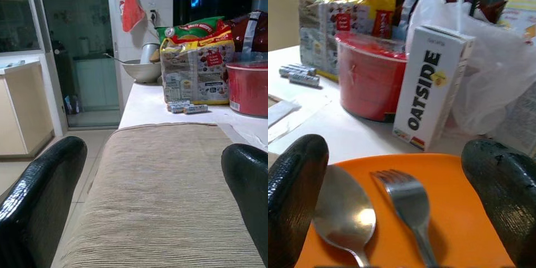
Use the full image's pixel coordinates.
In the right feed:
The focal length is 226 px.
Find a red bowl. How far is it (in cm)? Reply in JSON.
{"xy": [367, 76], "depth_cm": 24.4}
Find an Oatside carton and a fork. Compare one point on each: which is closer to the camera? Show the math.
Oatside carton: pixel (432, 86), depth ≈ 19.8 cm
Fork: pixel (409, 206), depth ≈ 14.3 cm
Comparison: 14.3 < 19.8
Closer to the camera: fork
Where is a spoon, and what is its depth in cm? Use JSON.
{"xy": [343, 211], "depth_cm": 14.0}
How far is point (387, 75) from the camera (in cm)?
23.5
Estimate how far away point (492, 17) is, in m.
0.27
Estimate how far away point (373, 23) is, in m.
0.32
